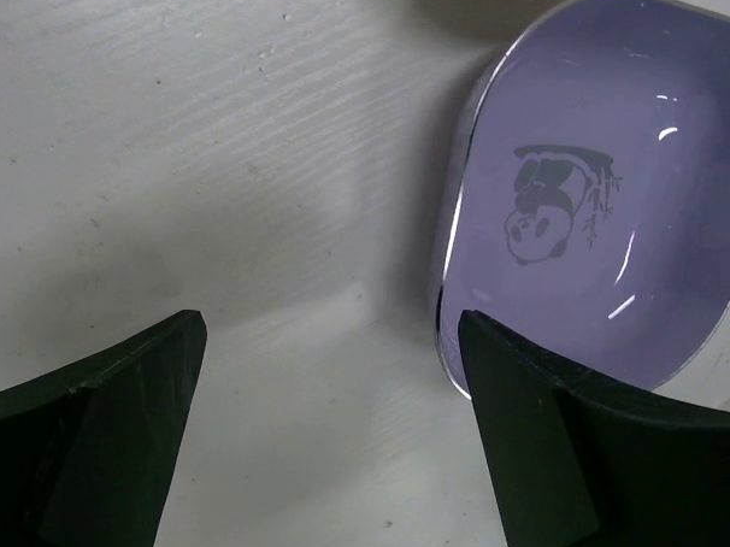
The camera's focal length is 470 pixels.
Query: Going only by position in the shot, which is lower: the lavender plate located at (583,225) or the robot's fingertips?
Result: the robot's fingertips
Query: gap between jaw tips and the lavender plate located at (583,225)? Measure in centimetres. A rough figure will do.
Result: about 12 cm
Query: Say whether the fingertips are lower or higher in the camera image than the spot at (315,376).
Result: higher
